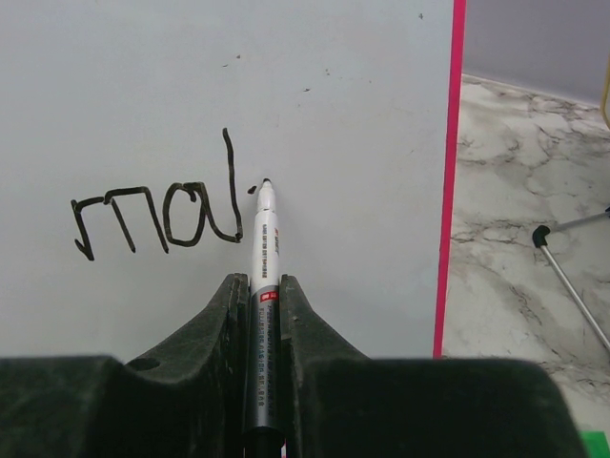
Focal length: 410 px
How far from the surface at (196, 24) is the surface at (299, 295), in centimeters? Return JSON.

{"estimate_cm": 11.9}

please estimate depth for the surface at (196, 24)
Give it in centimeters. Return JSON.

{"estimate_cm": 16.5}

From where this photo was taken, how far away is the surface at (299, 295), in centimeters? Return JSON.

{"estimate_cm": 12.4}

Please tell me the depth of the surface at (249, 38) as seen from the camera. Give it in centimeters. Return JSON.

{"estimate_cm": 17.2}

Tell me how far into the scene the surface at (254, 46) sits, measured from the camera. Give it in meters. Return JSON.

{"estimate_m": 0.174}

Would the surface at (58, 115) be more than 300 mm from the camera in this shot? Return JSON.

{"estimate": false}

